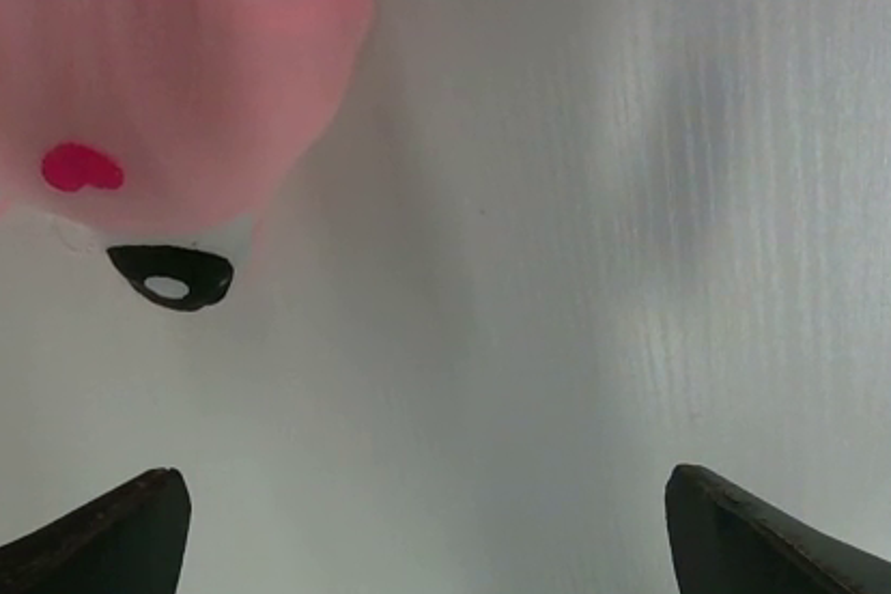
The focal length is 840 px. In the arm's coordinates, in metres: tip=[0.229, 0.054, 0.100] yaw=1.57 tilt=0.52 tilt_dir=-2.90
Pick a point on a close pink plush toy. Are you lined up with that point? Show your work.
Close pink plush toy: pixel (112, 48)
Where the gripper would land: (470, 340)
Error right in the image: about -0.050 m
Error up in the image: about 0.074 m
Image right, in the arm's axes = (cos(yaw), sin(yaw)) = (cos(1.57), sin(1.57)) = (0.001, 1.000)
Image up, in the arm's axes = (-sin(yaw), cos(yaw)) = (-1.000, 0.001)
Move = error right * image right + error up * image up = -0.050 * (0.001, 1.000) + 0.074 * (-1.000, 0.001) = (-0.074, -0.050) m
New position = tip + move = (0.229, 0.054) + (-0.074, -0.050) = (0.155, 0.004) m
Distance to move = sqrt((-0.074)^2 + (-0.050)^2) = 0.089 m
Lined up (within 0.02 m)? 0.089 >= 0.02, so no
